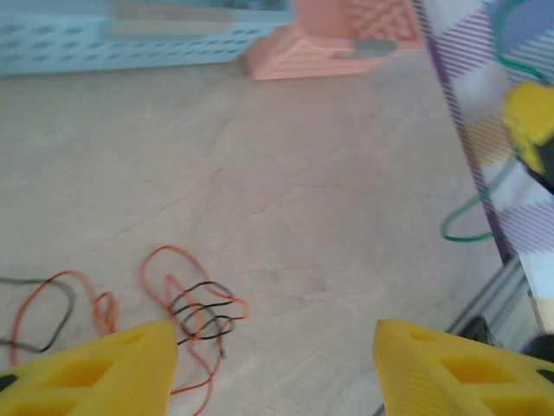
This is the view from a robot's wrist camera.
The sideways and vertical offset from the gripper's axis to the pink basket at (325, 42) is 45mm right and 73mm up.
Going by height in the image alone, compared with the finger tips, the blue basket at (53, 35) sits higher.
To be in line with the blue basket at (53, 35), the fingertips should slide 121mm left.
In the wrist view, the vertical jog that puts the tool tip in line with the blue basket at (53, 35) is 77mm up.
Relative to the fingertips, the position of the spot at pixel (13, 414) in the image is lower.
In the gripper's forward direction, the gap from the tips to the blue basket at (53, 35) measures 142mm.
